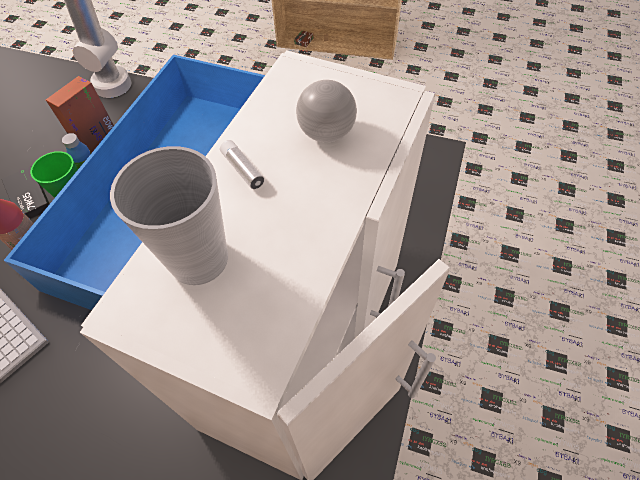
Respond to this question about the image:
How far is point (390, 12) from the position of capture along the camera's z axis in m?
2.568

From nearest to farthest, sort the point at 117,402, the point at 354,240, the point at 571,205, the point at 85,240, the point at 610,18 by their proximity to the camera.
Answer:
the point at 354,240 < the point at 117,402 < the point at 85,240 < the point at 571,205 < the point at 610,18

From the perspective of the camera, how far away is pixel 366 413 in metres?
0.696

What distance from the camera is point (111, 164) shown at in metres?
1.026

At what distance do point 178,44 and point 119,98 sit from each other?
5.482 feet

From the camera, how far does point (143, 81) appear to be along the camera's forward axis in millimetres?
1269

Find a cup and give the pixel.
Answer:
[170, 199]

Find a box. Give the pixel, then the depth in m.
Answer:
[26,193], 1.045 m

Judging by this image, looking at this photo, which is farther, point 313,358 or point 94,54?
point 94,54

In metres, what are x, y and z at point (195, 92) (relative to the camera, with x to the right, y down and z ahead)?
(-0.315, -0.373, 1.208)

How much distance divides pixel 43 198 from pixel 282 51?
1.915 meters

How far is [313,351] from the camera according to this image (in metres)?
0.630

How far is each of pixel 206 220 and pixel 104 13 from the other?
3.105m

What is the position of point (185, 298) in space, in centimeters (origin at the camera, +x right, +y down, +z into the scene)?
(-12.5, 5.4, 44.3)

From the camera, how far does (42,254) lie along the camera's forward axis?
35.85 inches

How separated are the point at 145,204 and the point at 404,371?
1.513 feet

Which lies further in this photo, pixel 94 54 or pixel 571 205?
pixel 571 205

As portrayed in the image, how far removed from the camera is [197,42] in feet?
8.894

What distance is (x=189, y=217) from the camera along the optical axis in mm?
352
